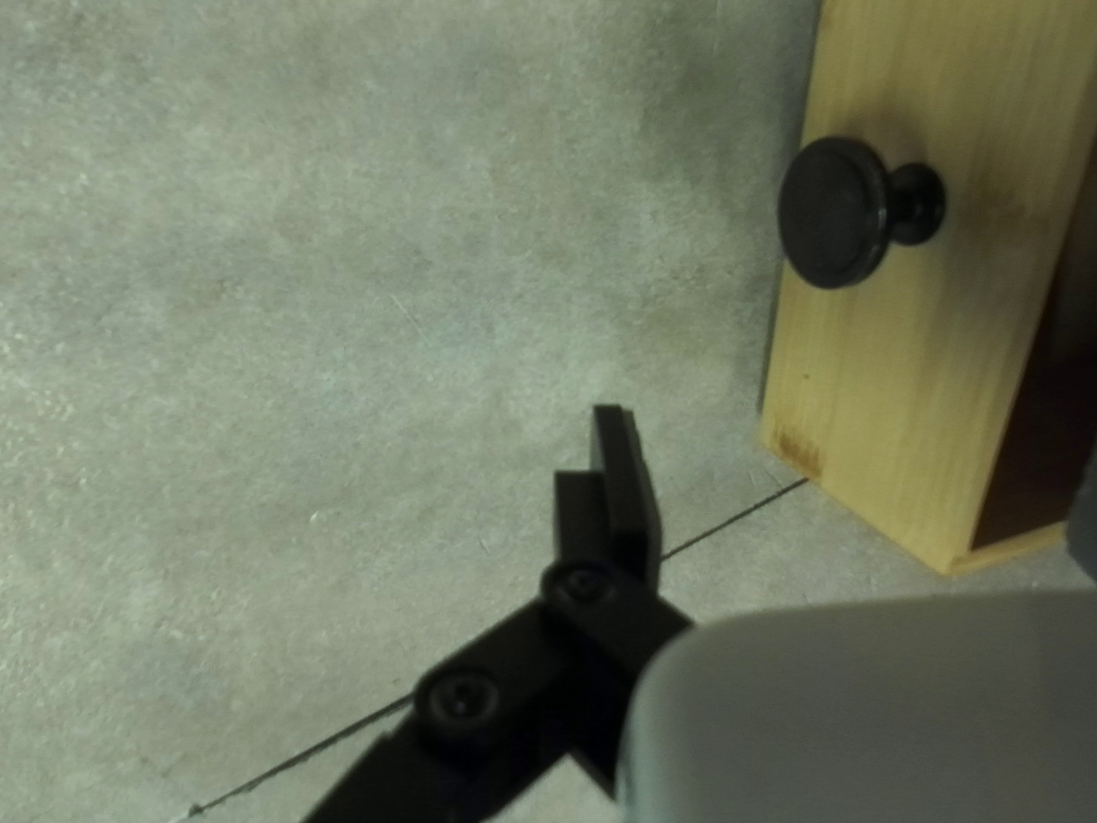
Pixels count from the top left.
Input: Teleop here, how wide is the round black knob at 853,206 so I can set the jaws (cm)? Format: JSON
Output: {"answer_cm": 3.1}
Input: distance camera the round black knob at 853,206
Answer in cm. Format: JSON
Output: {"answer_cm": 16.0}
